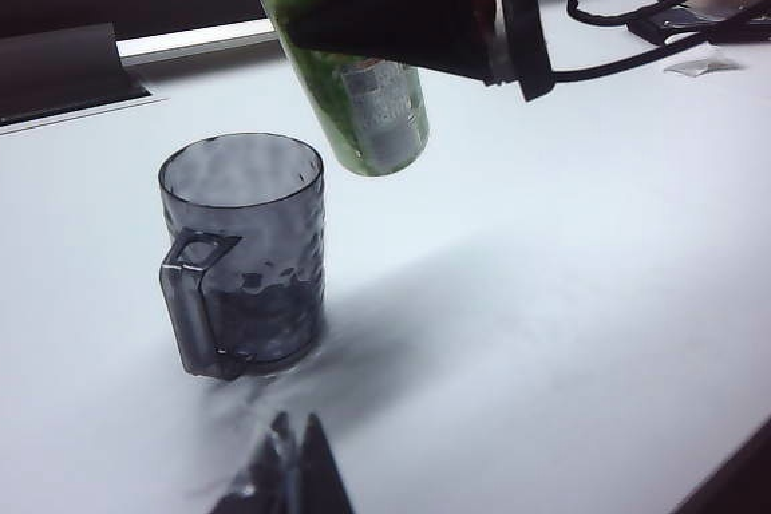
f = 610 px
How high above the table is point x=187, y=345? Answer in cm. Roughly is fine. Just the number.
4
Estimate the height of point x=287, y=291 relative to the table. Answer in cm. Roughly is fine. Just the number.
5
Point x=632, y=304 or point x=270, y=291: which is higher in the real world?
point x=270, y=291
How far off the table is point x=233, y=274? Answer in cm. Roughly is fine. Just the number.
6
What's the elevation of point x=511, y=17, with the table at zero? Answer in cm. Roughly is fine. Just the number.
18
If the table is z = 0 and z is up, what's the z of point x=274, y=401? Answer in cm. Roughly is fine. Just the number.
0
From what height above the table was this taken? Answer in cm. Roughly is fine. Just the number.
23
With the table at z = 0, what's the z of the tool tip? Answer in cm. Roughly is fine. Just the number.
15
